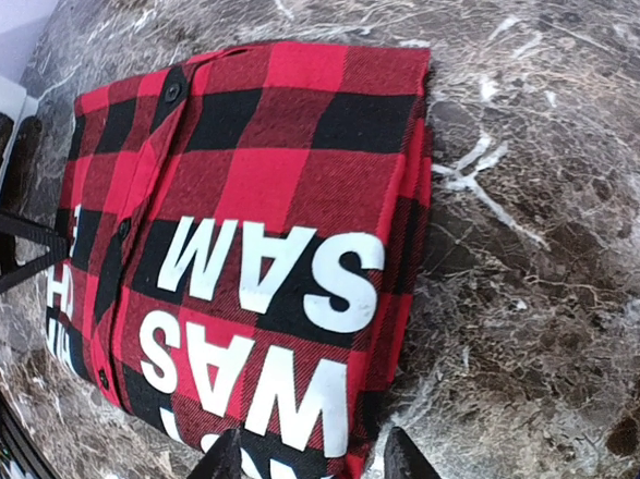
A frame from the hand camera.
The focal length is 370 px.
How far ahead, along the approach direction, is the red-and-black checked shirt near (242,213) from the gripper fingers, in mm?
88 millimeters

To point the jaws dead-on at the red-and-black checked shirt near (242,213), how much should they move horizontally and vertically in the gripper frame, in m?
0.030 meters to the left, 0.035 meters up

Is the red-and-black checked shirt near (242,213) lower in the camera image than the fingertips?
no

